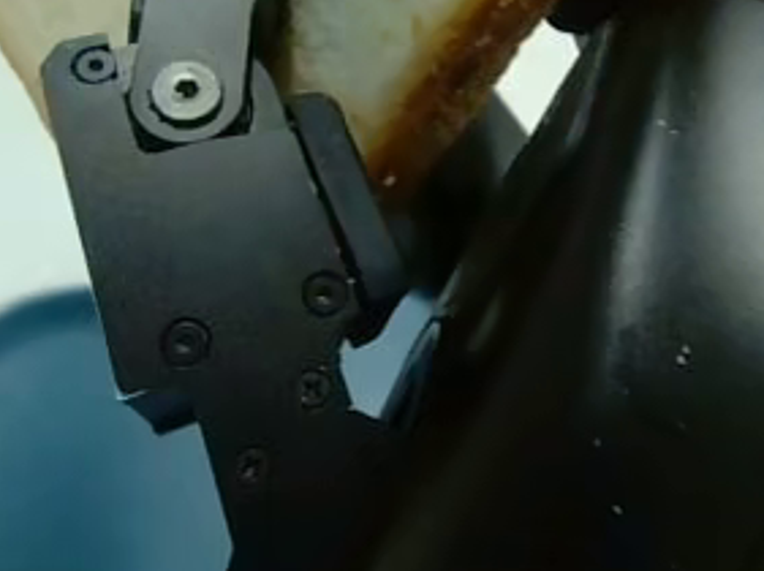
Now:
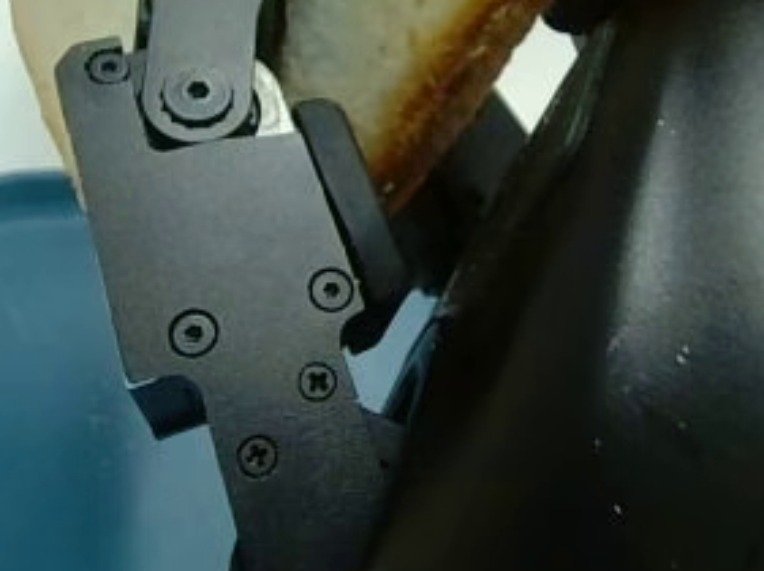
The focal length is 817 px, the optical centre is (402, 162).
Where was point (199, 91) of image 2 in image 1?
moved
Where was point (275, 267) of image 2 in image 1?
moved
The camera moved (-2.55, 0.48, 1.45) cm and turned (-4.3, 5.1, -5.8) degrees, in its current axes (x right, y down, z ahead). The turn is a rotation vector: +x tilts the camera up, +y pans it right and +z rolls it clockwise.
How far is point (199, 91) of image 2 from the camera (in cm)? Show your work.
Same point in image 1: it moved, so can't triangulate
Depth by eye ≈ 8.1 cm
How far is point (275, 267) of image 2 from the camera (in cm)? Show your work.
Same point in image 1: it moved, so can't triangulate
Depth by eye ≈ 7.4 cm
